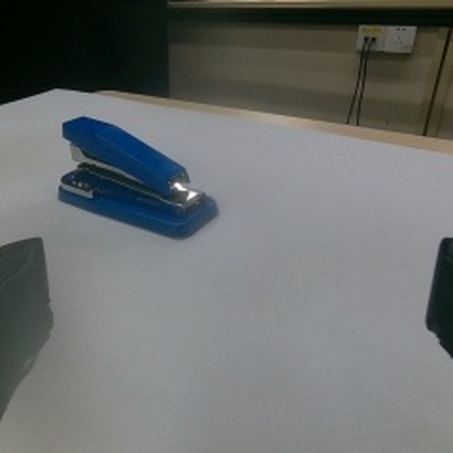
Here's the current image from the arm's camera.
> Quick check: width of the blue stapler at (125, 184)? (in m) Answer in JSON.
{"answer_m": 0.056}
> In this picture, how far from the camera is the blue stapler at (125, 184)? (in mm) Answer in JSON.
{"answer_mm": 306}
